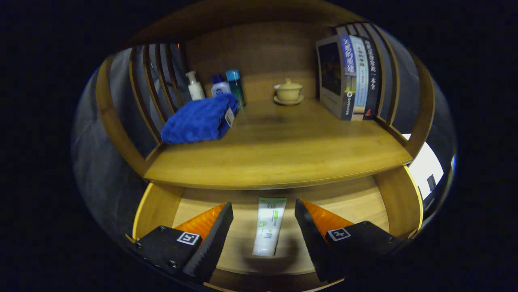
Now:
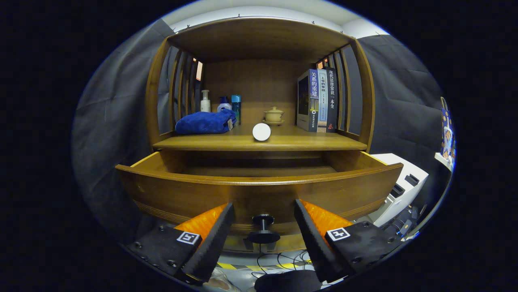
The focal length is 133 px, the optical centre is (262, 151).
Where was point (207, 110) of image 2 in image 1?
[199, 96]
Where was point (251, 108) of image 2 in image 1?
[256, 82]
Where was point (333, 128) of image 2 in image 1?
[371, 115]
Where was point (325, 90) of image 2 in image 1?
[364, 64]
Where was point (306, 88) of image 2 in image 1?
[335, 58]
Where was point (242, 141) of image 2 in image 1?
[250, 168]
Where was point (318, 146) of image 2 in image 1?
[363, 174]
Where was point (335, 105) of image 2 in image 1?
[377, 85]
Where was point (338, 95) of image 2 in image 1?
[381, 71]
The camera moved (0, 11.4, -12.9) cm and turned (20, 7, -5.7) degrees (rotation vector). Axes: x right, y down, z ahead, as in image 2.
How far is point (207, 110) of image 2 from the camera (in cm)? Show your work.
In image 1: (199, 96)
Lens distortion: too large to triangulate
Depth ≈ 54.8 cm
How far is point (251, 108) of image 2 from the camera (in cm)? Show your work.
In image 1: (256, 82)
Lens distortion: too large to triangulate
Depth ≈ 60.6 cm
